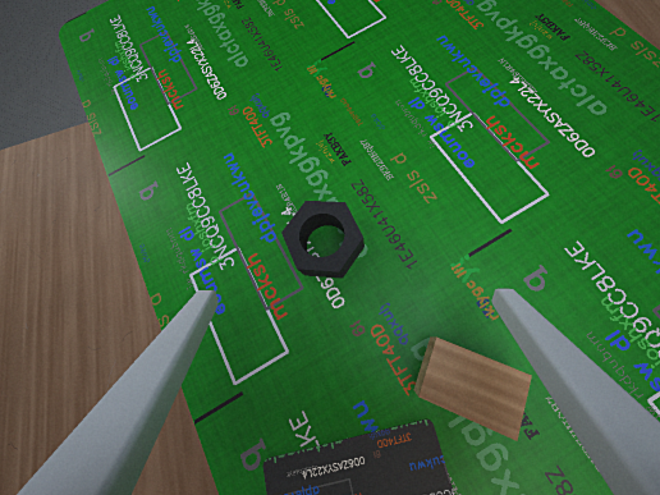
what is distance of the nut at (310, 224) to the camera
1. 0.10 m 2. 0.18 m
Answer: 2
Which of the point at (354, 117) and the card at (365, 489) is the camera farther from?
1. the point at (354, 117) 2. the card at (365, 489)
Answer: 1
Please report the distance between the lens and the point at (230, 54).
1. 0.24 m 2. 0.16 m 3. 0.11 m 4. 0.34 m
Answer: 1
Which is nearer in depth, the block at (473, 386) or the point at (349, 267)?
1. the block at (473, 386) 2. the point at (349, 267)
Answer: 1
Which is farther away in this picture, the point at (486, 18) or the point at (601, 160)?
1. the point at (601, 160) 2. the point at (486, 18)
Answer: 2
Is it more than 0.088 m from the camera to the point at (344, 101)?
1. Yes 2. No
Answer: 1
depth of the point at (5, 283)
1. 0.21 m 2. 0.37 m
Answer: 1
